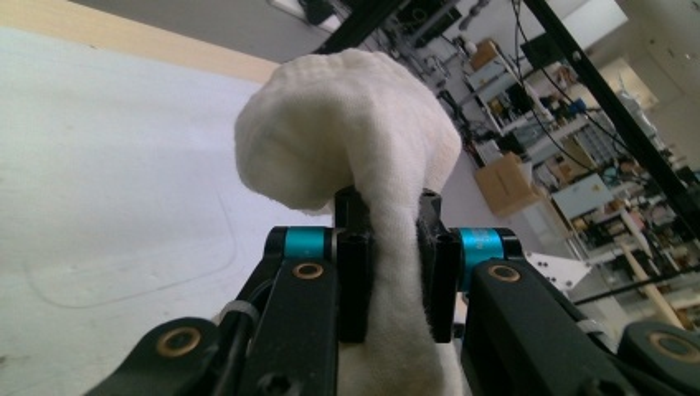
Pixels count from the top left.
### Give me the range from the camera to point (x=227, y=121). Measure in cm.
39.4 cm

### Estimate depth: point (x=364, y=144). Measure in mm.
96 mm

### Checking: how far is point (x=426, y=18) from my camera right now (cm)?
336.3 cm

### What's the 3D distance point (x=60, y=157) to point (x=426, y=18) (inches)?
143.4 in

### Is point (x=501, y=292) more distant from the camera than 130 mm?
no

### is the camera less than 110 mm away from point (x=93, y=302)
no

